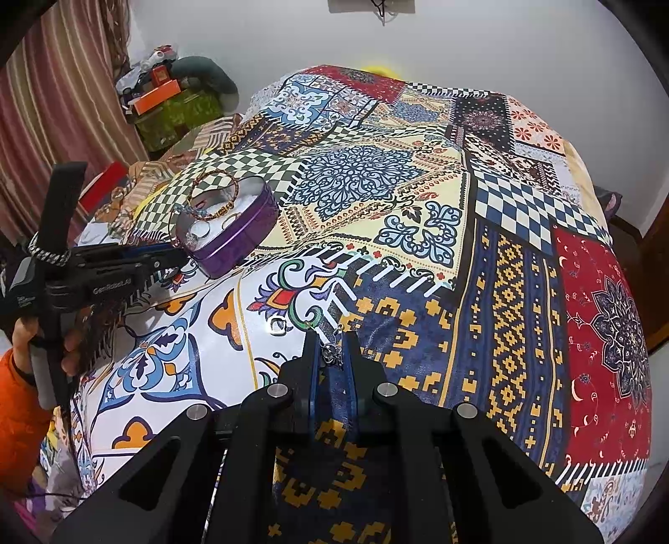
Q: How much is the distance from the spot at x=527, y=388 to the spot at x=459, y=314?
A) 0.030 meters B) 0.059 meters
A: B
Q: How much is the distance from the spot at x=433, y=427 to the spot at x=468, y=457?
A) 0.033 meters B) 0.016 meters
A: B
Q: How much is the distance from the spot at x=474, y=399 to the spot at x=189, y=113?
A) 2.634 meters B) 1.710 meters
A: B
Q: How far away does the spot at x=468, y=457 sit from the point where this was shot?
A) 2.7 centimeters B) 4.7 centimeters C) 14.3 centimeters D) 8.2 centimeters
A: B
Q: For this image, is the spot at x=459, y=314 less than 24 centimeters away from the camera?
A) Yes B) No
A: A
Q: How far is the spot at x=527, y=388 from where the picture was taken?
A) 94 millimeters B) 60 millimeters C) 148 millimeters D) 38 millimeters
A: A
